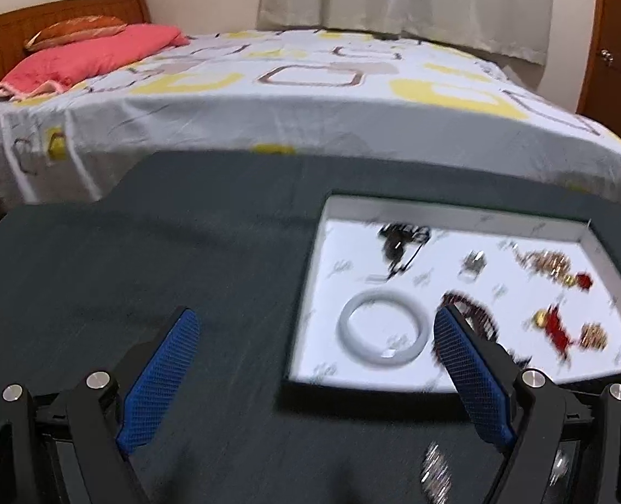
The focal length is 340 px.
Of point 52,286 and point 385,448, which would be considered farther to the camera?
point 52,286

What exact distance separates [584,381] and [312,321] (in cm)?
21.3

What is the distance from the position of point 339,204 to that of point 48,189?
0.790 meters

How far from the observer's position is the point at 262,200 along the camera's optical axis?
0.399 meters

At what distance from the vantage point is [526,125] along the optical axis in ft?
1.496

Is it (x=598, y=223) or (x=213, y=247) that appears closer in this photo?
(x=213, y=247)

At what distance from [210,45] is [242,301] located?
1368 millimetres

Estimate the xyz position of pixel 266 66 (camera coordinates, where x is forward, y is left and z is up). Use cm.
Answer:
(74.7, 11.3, 46.0)

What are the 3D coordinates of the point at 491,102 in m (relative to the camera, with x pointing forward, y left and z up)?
(0.535, -0.349, 0.282)

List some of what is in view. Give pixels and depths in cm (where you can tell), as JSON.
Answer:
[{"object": "bed", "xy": [317, 99], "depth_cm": 51.1}, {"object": "dark table", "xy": [98, 279], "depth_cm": 27.8}, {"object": "shallow white tray", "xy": [613, 262]}, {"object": "pale bangle", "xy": [383, 327]}]

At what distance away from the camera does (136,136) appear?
572 mm

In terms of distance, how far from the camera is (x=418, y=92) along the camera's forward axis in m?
0.547

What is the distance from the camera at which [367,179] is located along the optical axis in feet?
1.512

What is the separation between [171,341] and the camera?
0.090 meters

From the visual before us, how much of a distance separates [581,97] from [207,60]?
2200mm

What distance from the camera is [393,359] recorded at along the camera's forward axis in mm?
228

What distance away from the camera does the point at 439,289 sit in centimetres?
28.2

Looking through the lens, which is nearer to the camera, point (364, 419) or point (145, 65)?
point (364, 419)
